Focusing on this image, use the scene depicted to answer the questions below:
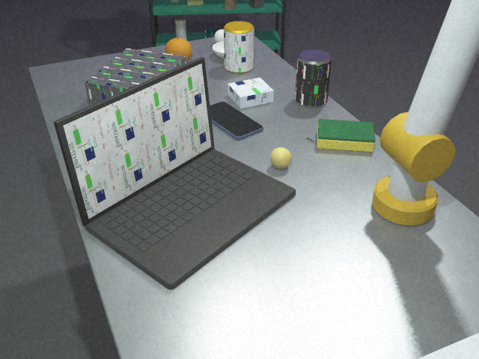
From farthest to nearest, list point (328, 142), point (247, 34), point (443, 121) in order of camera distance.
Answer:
point (247, 34)
point (328, 142)
point (443, 121)

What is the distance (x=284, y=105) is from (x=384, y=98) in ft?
5.606

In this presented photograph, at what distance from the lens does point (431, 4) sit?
13.028 ft

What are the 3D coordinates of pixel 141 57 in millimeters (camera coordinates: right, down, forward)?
(-232, -289, 1307)

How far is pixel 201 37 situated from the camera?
2.928 metres

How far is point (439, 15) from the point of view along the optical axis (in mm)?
3795

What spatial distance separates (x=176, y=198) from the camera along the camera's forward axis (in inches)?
37.20

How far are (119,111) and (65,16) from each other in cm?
324.6

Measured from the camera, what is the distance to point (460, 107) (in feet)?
8.956

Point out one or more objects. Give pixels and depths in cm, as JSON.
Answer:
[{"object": "phone", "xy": [233, 121], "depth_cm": 116.7}, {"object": "laptop", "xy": [162, 176], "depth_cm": 99.0}]

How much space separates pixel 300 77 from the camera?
1202 mm

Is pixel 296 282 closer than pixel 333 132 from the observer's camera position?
Yes

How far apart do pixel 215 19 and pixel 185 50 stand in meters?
2.473

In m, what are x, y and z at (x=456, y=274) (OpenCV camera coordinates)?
(0.322, 0.141, 0.818)

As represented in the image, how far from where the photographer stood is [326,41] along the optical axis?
3416 mm

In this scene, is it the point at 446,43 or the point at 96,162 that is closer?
the point at 446,43

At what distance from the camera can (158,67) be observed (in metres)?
1.263

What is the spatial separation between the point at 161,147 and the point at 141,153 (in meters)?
0.043
